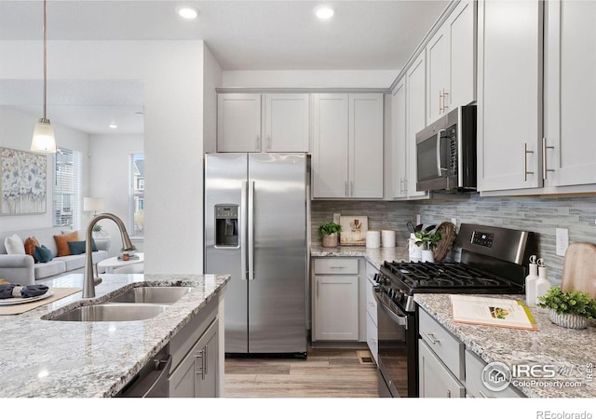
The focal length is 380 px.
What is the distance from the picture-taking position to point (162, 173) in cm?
321

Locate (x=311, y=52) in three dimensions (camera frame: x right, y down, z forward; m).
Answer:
(0.12, -1.40, 3.41)

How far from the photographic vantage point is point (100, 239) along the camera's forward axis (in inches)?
264

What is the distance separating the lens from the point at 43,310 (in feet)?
4.71

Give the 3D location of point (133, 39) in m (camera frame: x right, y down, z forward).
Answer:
(-1.38, -1.42, 3.19)

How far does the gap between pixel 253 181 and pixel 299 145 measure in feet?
2.39

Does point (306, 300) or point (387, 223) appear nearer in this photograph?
point (306, 300)

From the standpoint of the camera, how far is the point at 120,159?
23.9 ft

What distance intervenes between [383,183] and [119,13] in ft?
8.48

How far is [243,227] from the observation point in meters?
3.17

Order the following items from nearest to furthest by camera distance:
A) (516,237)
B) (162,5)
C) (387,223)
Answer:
1. (516,237)
2. (162,5)
3. (387,223)

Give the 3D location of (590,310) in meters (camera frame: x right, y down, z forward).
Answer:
(0.98, 0.34, 1.28)

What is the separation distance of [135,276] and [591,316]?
2.11 m

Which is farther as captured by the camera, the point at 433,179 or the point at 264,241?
the point at 264,241

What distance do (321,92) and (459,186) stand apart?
2.07 metres

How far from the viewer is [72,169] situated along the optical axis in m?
6.91

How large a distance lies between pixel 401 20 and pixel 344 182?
4.77 feet

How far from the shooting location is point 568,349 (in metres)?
1.11

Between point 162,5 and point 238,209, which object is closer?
point 162,5

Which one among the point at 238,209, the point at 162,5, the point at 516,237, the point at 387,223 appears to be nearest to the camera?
the point at 516,237

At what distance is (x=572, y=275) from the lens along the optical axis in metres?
1.52

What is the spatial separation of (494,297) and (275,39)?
2.53m

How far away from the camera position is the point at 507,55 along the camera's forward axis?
1575 mm
